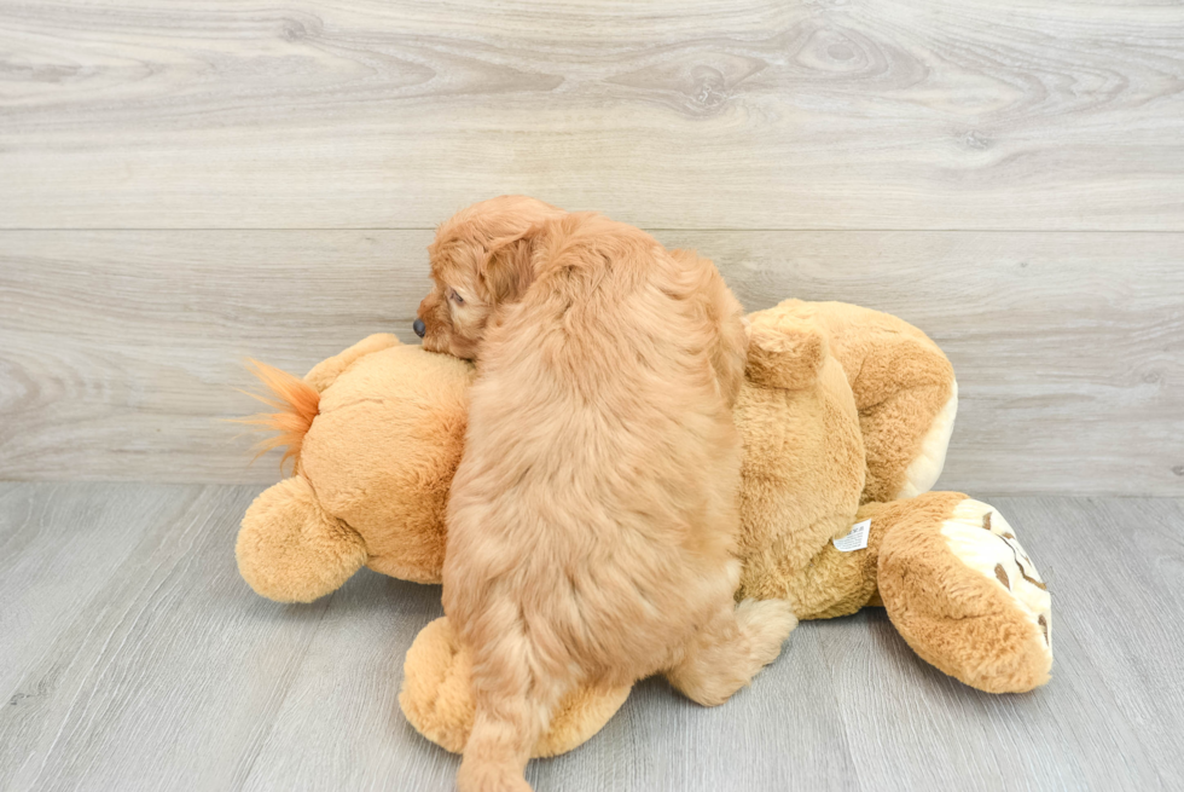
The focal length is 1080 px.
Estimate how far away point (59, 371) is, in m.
1.02
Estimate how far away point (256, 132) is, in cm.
91.2
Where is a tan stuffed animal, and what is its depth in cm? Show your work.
Position in the image: (799, 499)
Endpoints: (267, 493), (1010, 530)
Apparent size = sqrt((1010 - 267)^2 + (530 - 493)^2) = 744 px
Physical size: about 56.0 cm
Distance from the camera = focal length * physical size / apparent size = 1080 * 56.0 / 744 = 81.3 cm
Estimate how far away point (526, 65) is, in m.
0.87
